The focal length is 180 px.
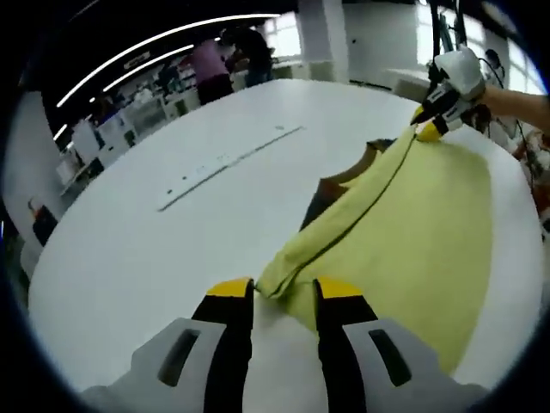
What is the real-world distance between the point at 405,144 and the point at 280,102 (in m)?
0.373

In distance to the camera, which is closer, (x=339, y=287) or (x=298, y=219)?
(x=339, y=287)

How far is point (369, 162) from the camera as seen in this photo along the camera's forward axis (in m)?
0.220

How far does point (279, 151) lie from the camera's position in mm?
278

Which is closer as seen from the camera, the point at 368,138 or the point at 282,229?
the point at 282,229

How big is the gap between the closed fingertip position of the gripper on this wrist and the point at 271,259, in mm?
31

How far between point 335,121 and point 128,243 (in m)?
0.424

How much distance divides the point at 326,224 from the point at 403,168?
0.483 ft

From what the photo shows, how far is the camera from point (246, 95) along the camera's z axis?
0.645 m

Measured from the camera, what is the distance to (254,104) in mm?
503

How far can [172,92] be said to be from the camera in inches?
158.31

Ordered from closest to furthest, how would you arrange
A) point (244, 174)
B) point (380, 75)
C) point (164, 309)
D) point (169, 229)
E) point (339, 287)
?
1. point (339, 287)
2. point (164, 309)
3. point (169, 229)
4. point (244, 174)
5. point (380, 75)

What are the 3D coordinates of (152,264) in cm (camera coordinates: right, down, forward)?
(-15.1, 7.2, 16.3)

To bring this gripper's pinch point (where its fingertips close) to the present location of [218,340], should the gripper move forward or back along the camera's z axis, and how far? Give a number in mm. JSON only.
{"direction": "back", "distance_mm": 73}

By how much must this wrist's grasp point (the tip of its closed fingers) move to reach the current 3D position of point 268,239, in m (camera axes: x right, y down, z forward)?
(-0.011, -0.015, 0.046)

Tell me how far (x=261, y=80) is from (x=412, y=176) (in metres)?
2.221

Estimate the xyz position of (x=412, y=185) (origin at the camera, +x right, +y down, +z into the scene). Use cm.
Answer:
(15.4, -2.0, 17.8)

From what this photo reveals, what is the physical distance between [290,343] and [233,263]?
87mm

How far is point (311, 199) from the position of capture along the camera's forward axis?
0.197m

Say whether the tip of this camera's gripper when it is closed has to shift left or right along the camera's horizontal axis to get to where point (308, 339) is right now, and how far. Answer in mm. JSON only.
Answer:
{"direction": "right", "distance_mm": 21}

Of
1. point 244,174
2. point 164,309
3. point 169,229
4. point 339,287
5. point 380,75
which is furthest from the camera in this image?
point 380,75

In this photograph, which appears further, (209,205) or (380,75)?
(380,75)

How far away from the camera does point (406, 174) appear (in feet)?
0.631

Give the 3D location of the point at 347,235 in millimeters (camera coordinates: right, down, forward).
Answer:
(57, 29, 151)

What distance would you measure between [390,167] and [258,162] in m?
0.185

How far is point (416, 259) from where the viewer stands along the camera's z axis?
0.121m

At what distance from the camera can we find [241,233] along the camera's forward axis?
179mm
